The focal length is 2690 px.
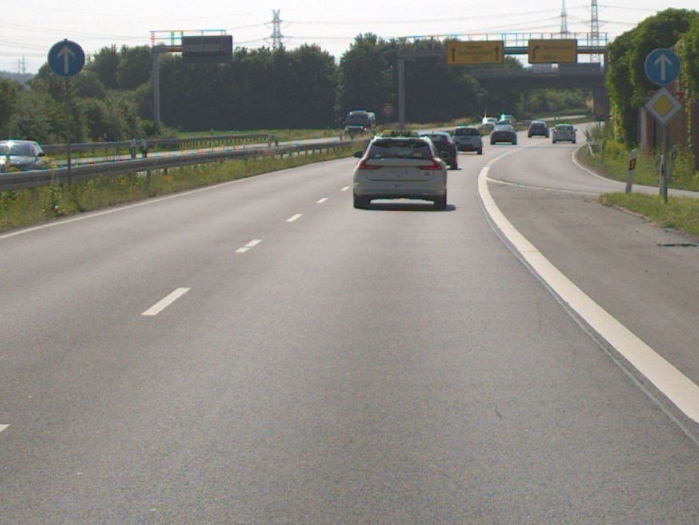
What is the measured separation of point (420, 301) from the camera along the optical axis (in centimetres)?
2335

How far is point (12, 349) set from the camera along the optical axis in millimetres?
18204

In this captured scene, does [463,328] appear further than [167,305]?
No

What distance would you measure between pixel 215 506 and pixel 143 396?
4.34 meters

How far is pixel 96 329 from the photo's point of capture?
1991cm

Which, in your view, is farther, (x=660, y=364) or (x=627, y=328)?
(x=627, y=328)

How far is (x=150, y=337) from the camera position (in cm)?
1915

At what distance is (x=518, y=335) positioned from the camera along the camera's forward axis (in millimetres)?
19513

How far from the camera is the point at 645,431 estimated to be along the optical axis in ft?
44.6

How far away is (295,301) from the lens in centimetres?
2317

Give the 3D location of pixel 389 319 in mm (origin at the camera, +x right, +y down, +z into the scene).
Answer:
(312, 445, 21117)

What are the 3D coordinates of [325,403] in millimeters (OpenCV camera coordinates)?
(-133, 773, 14842)

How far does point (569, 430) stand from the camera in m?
13.7

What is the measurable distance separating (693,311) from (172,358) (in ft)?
20.4

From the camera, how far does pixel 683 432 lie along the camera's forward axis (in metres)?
13.6

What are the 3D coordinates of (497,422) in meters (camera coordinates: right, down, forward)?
(0.77, 0.82, 13.95)

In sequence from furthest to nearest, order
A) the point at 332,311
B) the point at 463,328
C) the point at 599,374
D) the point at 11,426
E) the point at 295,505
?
the point at 332,311, the point at 463,328, the point at 599,374, the point at 11,426, the point at 295,505

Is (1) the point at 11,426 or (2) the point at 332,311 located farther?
(2) the point at 332,311

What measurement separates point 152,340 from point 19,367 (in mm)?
2423

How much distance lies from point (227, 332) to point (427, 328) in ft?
5.10

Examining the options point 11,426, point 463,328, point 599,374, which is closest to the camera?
point 11,426

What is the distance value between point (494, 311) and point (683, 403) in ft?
24.4

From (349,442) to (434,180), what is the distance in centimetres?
3892
